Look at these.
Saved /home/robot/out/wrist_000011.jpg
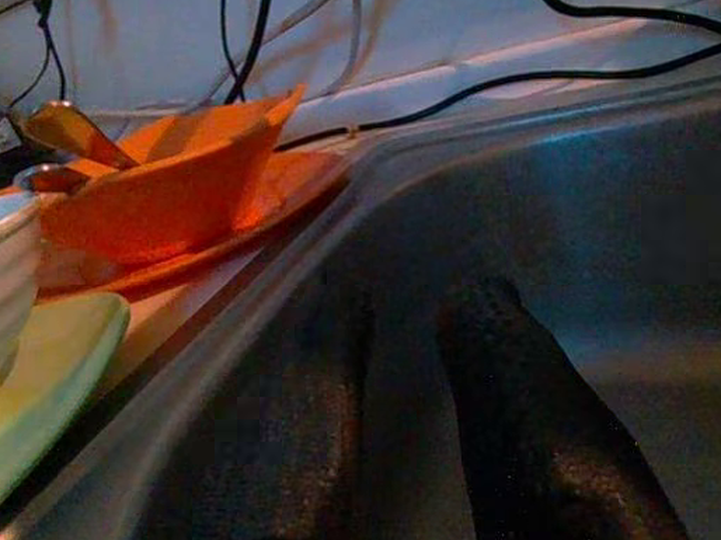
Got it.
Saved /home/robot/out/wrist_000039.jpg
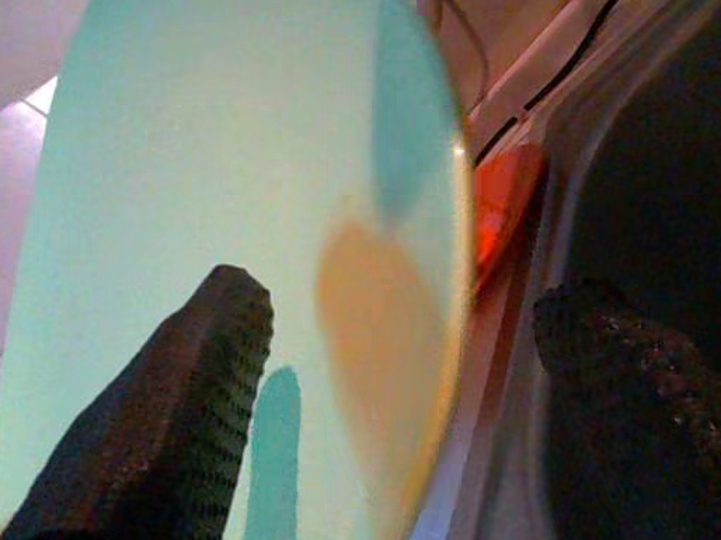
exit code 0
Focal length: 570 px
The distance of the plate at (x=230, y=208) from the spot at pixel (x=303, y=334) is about 4.9 cm.
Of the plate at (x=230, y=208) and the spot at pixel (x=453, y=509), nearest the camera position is the plate at (x=230, y=208).
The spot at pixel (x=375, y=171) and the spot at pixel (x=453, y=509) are 17.1 cm apart.
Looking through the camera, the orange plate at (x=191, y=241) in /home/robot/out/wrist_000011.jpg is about 32.1 cm away.
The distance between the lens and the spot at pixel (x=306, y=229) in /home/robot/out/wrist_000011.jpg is 31.4 cm.
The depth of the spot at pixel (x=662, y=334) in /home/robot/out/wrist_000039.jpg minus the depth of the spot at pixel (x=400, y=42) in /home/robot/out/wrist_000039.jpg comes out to -2.3 cm.
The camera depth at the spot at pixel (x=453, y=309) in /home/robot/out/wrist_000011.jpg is 9.3 cm.
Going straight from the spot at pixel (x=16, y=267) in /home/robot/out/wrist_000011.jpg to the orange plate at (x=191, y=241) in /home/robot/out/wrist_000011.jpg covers 13.0 cm.
